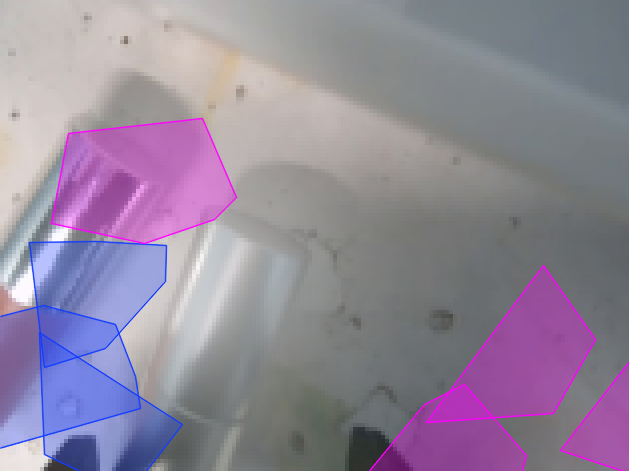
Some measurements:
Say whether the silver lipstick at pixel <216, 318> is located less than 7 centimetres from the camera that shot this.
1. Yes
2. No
2

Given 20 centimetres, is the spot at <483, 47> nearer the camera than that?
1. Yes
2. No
1

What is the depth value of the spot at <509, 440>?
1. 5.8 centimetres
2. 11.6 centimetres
2

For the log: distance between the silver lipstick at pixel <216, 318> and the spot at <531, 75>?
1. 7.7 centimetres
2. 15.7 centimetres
1

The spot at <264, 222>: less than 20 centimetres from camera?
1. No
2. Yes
2

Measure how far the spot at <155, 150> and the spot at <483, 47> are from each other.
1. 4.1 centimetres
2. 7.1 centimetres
2

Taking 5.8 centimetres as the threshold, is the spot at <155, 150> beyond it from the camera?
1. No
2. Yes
2

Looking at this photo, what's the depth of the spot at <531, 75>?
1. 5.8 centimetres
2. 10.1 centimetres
2

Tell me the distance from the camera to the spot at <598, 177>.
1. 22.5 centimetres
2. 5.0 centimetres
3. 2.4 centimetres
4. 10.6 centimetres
4

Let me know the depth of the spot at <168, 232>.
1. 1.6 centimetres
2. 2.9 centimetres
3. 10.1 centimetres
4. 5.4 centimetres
3

